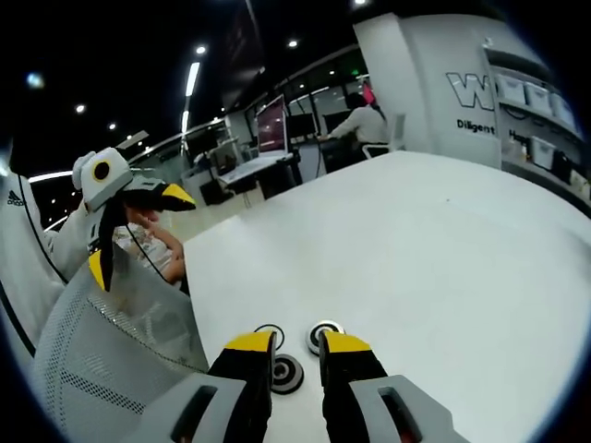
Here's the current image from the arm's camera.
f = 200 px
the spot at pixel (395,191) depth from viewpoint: 492 mm
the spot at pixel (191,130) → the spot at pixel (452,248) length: 5634 mm
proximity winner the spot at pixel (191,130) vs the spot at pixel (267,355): the spot at pixel (267,355)
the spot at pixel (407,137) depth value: 1680 mm
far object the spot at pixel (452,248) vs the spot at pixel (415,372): the spot at pixel (452,248)
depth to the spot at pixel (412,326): 179 mm
